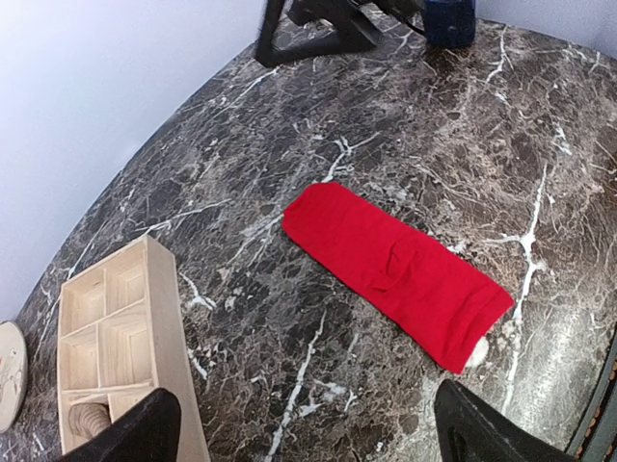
Q1. The wooden tray located at (120, 332) would fall on which page of a book spread, left or right, if the image is printed mirrored?
A1. right

Q2. Scanning the camera image from right to left, does the bright red fabric sock located at (429, 291) show up earlier than the gripper?
A2. yes

